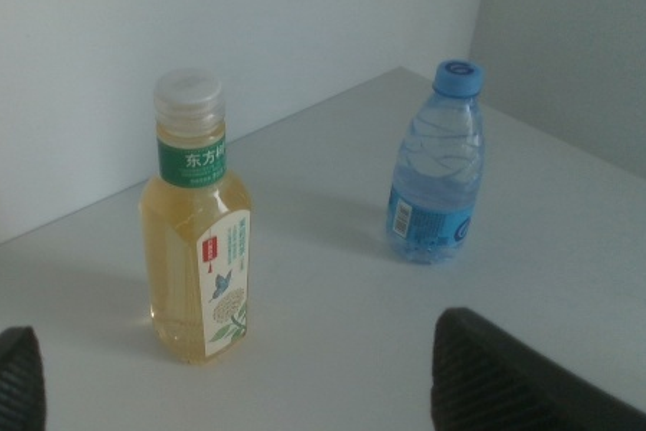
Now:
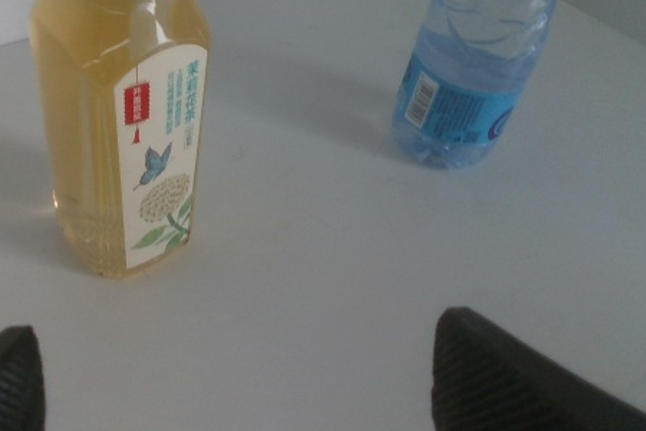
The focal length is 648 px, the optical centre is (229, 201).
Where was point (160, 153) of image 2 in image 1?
[224, 276]
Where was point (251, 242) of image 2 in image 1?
[290, 331]
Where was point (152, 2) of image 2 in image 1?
[217, 191]
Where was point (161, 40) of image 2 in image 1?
[223, 210]
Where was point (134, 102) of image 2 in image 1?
[208, 248]
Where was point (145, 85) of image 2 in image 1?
[214, 237]
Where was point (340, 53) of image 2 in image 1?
[345, 181]
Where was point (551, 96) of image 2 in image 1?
[511, 199]
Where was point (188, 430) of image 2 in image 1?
out of view
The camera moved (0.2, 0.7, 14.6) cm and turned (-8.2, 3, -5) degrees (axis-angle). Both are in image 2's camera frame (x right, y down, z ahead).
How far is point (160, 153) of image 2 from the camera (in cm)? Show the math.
Same point in image 1: (224, 276)
Lens distortion: small
Without the rotation = (224, 276) rotated by (8.2, -3, 5) degrees = (188, 181)
Shift in x = 188 - 160 = 28 px
Pixels from centre = 188 - 229 = -41 px
Depth = (focal length × move right - pixels from centre × move ahead) / shift = (648 × 0.2 - (-41) × 14.6) / 28 = (129.6 - (-598.6)) / 28 = 728.2 / 28 = 26.0 cm
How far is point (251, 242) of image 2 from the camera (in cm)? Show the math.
Same point in image 1: (290, 331)
Lens distortion: small
Without the rotation = (290, 331) rotated by (8.2, -3, 5) degrees = (248, 240)
Shift in x = 248 - 251 = -3 px, too small to triangulate
Estimated depth ≈ 34.3 cm
